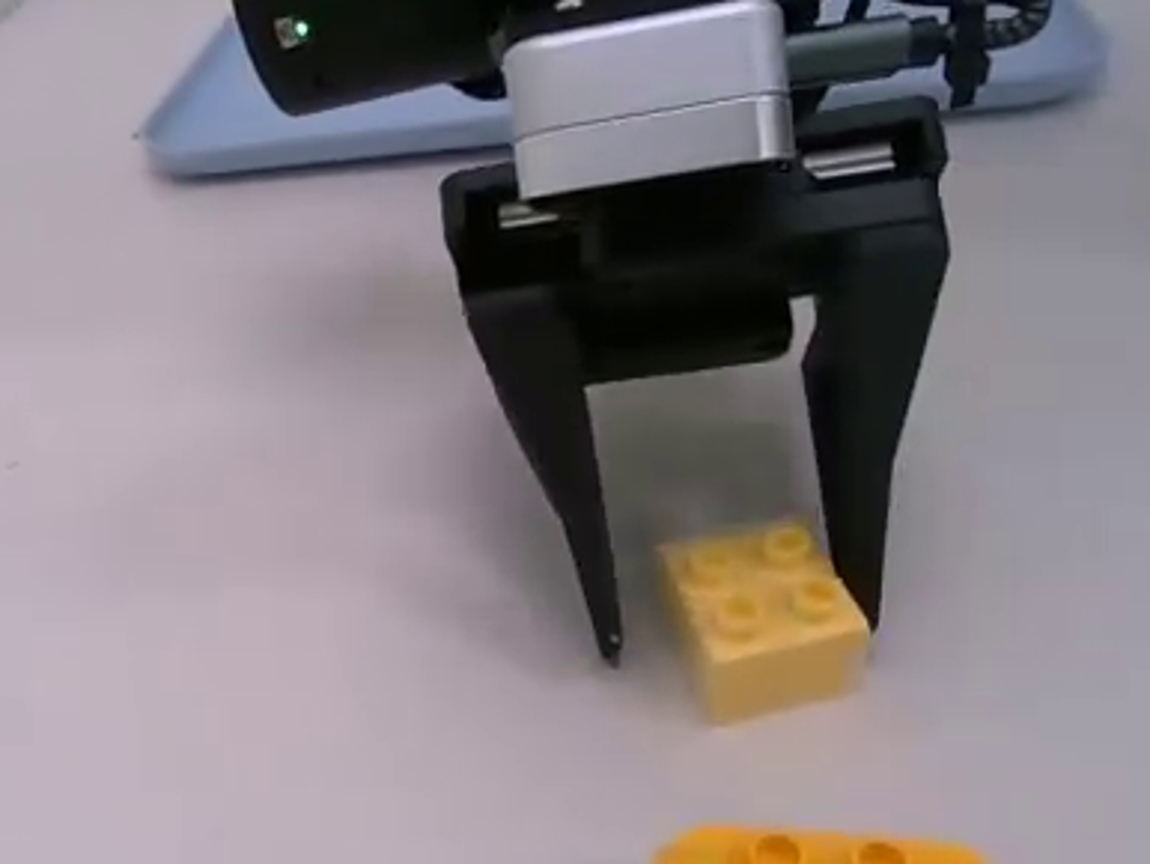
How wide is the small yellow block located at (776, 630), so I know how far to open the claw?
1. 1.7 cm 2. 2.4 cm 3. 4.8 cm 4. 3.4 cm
4
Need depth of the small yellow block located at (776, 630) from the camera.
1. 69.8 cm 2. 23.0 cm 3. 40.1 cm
2
